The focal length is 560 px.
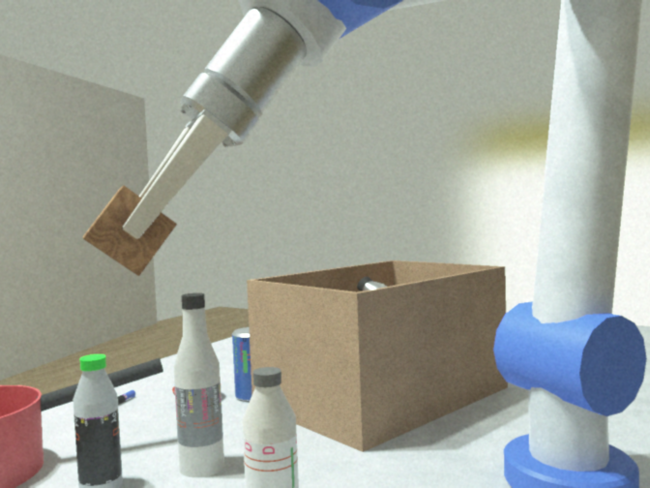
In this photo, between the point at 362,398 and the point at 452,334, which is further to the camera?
the point at 452,334

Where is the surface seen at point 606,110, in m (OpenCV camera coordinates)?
(0.307, -0.145, 0.627)

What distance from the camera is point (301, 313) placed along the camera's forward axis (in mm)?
845

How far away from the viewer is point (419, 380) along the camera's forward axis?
85.2 centimetres

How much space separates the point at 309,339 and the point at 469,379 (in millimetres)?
297

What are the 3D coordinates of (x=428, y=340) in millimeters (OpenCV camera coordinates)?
(157, 148, 864)

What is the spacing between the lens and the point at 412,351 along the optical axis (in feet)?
2.753

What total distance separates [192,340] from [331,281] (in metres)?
0.412

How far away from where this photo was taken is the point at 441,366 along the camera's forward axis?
889 mm

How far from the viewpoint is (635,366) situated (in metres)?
0.629

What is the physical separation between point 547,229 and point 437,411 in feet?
1.215

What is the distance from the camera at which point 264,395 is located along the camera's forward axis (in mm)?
574

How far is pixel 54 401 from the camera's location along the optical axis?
0.747 metres

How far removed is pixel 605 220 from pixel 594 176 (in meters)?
0.049

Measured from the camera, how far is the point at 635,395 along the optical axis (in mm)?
631

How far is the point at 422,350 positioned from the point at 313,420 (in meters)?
0.196

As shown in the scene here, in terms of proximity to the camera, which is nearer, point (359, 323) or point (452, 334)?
point (359, 323)

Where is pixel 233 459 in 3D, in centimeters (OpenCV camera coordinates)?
(-12.5, 29.4, 75.4)

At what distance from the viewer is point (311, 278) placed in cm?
103.8

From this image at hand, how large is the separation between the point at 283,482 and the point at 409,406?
1.034 feet
